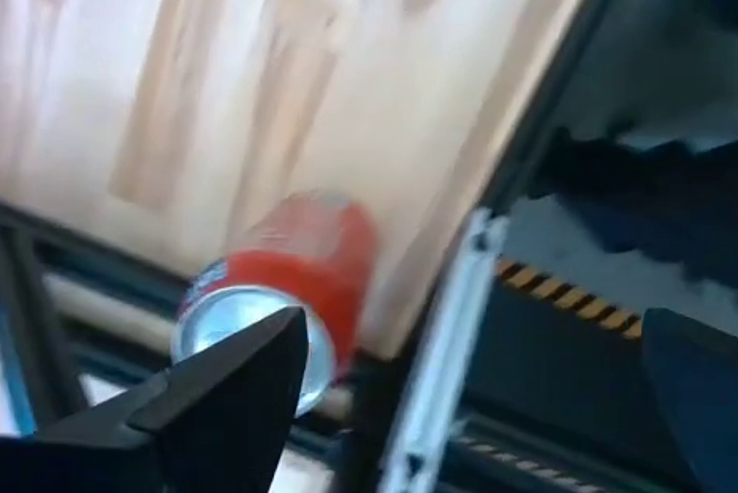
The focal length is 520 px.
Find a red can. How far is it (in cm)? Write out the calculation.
Pixel: (301, 260)
Edge pixels: (221, 260), (357, 321)
Apparent size = √((357 − 221)² + (321 − 260)²) = 149 px
Real size ≈ 5.5 cm
Distance = focal length × real size ÷ apparent size = 520 × 5.5 ÷ 149 = 19.2 cm
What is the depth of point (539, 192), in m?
0.29
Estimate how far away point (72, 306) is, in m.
0.30
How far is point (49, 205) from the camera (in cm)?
28.9
